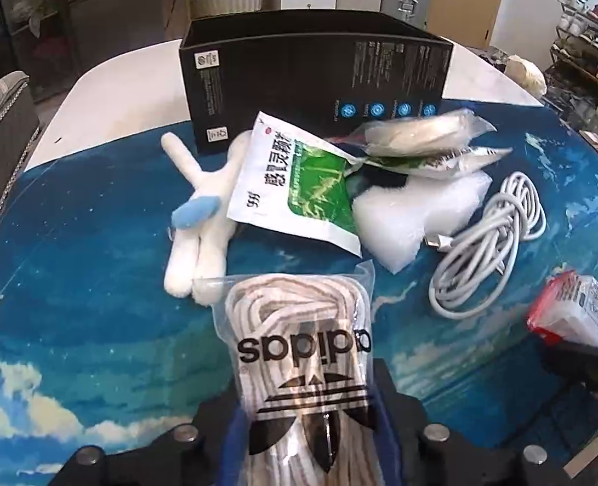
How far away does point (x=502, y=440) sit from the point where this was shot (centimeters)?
10.2 cm

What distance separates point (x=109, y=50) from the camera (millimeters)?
1425 mm

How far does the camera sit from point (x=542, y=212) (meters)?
0.180 m

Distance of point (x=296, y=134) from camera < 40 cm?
yes

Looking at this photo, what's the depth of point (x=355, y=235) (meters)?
0.151 m

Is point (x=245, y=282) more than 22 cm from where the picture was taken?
no

